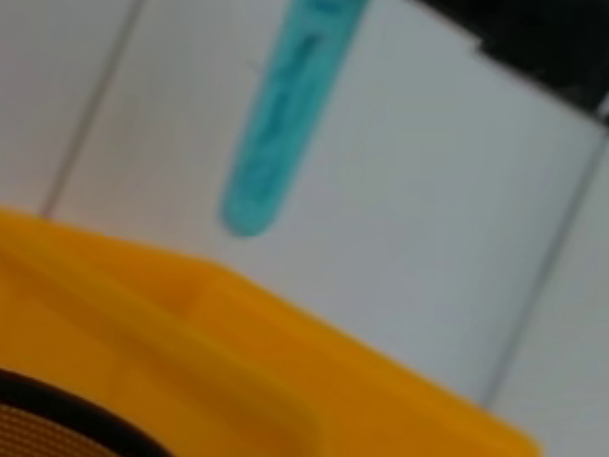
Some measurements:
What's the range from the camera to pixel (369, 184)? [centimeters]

68.9

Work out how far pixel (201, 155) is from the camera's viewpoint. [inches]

23.2

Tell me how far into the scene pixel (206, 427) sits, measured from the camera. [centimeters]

43.1

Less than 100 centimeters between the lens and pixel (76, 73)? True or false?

True.

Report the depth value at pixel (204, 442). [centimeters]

43.1

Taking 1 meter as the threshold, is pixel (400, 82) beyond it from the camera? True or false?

False.

